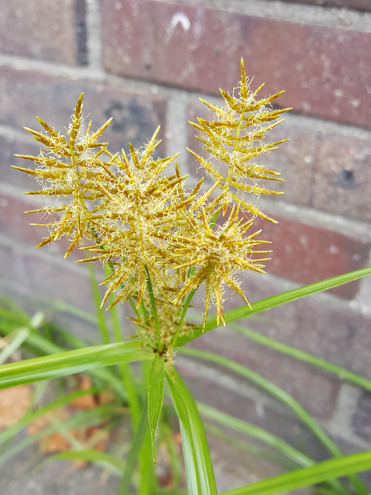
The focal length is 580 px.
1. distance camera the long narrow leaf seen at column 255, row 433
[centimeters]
~42 cm
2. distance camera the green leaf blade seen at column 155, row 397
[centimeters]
~23 cm
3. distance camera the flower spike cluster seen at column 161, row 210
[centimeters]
~20 cm
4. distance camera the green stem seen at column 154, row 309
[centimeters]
~23 cm
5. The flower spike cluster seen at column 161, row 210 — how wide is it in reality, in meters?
~0.09 m
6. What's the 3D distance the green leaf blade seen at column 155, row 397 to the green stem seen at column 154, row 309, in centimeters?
~3 cm
